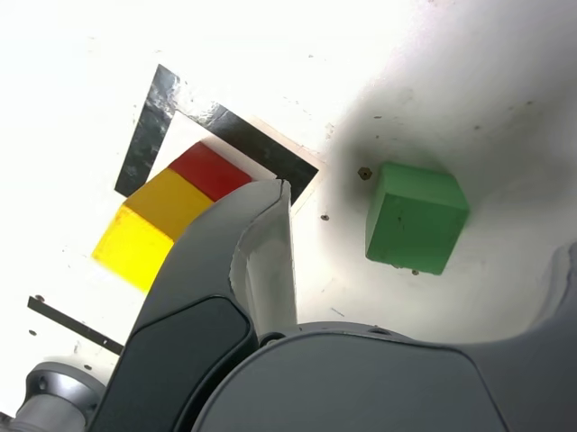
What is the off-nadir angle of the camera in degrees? 33
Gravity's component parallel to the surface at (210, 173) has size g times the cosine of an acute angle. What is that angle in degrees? 0
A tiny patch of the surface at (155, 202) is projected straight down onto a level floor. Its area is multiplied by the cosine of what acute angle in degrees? 89
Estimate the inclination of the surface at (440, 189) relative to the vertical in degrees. 0
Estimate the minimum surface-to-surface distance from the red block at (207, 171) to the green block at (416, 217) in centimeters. 7
